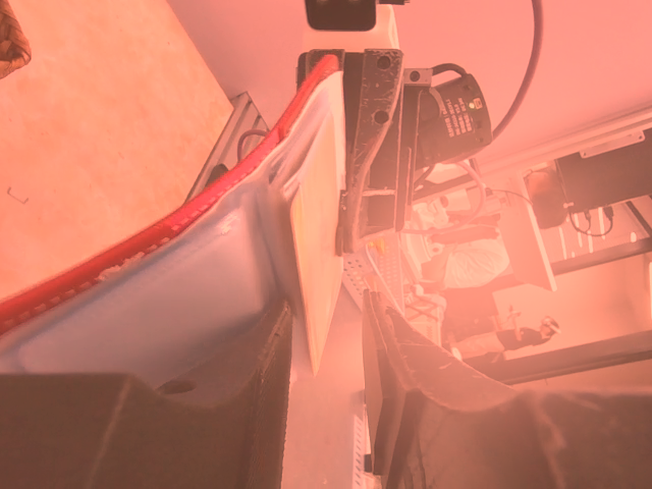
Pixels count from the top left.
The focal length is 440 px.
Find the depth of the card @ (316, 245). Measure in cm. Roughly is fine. 14 cm
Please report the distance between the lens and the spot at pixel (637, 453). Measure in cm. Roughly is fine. 3 cm
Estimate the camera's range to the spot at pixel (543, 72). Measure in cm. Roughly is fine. 70 cm
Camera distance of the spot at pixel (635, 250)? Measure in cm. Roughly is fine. 413 cm
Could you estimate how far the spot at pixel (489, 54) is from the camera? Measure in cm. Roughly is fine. 69 cm
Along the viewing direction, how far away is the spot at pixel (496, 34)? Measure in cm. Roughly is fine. 66 cm
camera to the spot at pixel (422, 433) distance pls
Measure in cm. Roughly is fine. 6 cm
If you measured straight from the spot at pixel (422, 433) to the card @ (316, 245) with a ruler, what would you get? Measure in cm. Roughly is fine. 9 cm
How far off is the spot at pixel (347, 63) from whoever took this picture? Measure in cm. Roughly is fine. 24 cm
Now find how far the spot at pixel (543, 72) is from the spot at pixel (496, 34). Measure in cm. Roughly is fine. 11 cm
